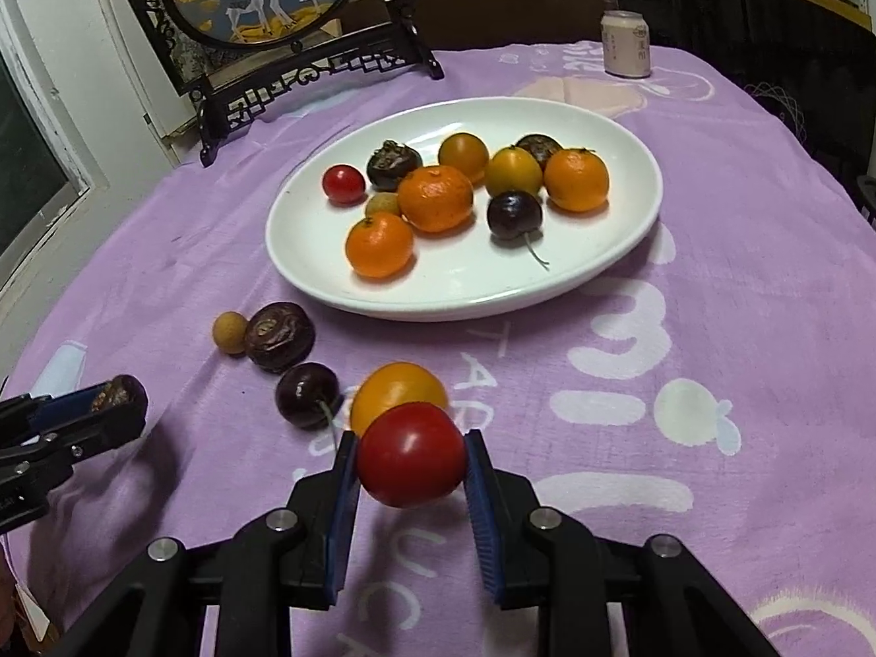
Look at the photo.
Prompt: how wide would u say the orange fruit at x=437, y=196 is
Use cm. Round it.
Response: About 4 cm

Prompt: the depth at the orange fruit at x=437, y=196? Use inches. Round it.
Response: About 9 in

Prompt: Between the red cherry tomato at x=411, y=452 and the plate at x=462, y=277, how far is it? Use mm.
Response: About 131 mm

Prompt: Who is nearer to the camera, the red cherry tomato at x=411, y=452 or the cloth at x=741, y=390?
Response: The red cherry tomato

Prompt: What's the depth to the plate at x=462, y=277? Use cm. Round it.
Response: About 21 cm

